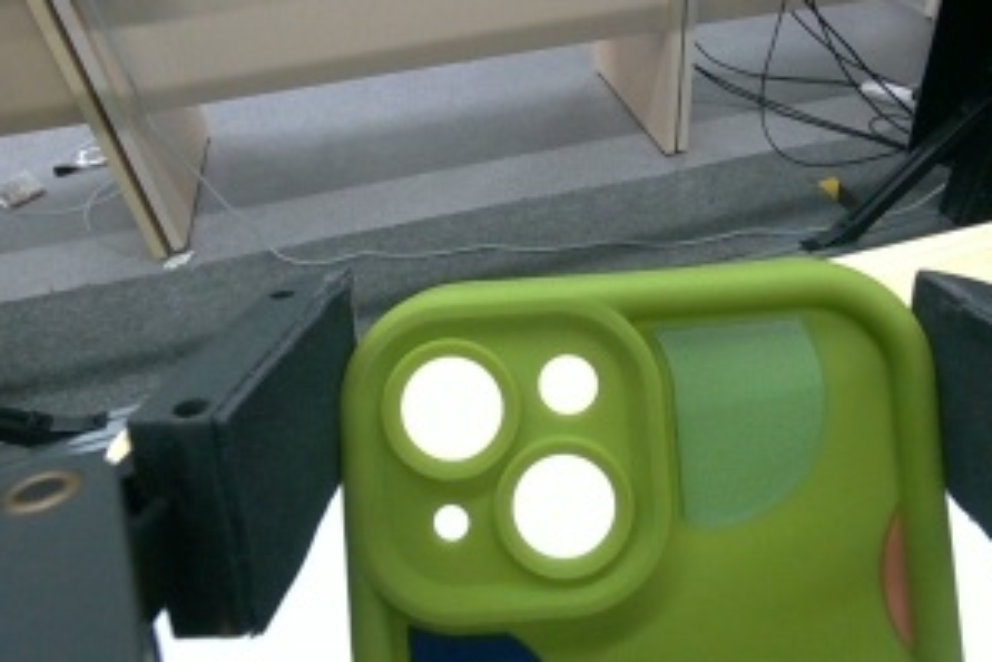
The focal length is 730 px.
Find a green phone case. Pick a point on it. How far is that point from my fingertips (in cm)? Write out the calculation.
Where the fingertips would meet: at (631, 309), depth ≈ 11.4 cm
Green phone case: at (649, 496), depth ≈ 8.7 cm
Ahead = object depth − fingertip depth = 8.7 − 11.4 = -2.7 cm
Right of the fingertips ≈ 0.0 cm
Down from the fingertips ≈ 2.1 cm
Straight-line distance = √(ahead² + right² + down²) = √((-2.7)² + 0.0² + 2.1²) = 3.4 cm
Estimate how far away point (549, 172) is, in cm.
178.9
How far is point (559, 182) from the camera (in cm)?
175.1
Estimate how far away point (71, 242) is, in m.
1.658
